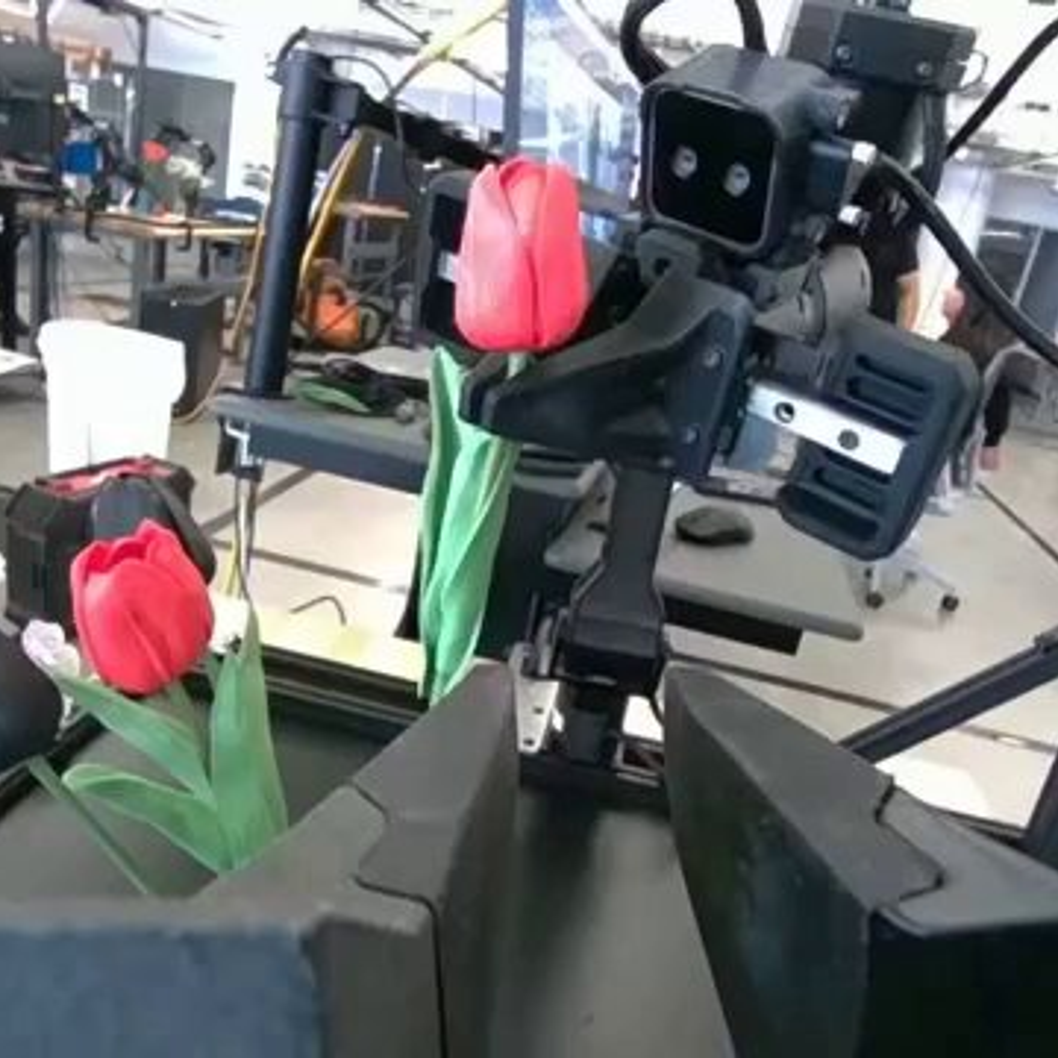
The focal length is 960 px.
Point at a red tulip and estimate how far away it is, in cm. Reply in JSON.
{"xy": [136, 586], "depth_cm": 24.7}
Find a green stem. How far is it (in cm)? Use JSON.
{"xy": [39, 762], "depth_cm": 25.7}
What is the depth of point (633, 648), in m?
0.701
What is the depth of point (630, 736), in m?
0.778
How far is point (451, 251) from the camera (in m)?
0.317
